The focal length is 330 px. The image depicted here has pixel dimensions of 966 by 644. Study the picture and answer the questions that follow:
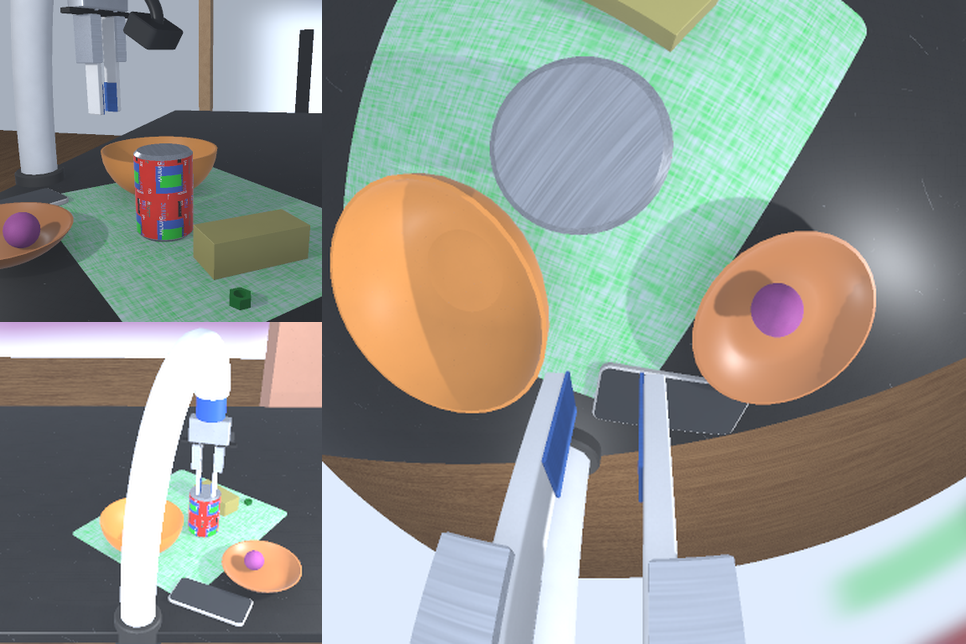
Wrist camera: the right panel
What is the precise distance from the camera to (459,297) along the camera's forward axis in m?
0.259

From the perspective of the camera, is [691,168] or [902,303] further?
[902,303]

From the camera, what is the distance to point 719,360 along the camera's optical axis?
280mm

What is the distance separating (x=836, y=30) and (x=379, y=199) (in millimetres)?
356

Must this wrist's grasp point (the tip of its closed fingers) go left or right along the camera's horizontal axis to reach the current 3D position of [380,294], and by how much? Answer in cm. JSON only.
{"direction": "left", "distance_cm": 21.9}

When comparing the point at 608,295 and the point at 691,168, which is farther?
the point at 608,295

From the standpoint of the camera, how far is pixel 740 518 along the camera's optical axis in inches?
92.01

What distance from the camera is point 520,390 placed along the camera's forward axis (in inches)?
8.83

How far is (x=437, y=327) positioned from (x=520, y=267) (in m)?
0.110

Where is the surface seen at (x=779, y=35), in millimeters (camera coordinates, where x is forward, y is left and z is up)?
(153, -95, 202)

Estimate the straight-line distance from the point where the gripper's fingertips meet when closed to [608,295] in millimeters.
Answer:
158

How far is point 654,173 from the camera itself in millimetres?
114

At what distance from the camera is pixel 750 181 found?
0.215m

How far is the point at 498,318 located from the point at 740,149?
238mm

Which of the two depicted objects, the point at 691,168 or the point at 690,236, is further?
the point at 690,236

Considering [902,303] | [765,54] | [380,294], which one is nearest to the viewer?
[765,54]

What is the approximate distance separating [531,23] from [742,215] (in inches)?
8.38

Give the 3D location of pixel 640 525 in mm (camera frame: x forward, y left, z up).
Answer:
(2346, 29, -1682)

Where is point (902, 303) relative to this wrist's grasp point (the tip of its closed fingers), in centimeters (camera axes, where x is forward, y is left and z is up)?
(15.3, -28.4, 4.4)

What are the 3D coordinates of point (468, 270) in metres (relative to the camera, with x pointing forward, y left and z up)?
(0.246, 0.147, 0.043)

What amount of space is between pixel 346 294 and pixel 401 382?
0.298 ft

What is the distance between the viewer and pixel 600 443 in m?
0.368

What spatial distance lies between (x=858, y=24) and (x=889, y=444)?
2.725 m

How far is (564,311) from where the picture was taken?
27.3cm

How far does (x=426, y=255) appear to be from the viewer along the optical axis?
0.236 metres

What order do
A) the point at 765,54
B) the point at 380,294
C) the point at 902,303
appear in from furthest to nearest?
the point at 902,303 → the point at 380,294 → the point at 765,54
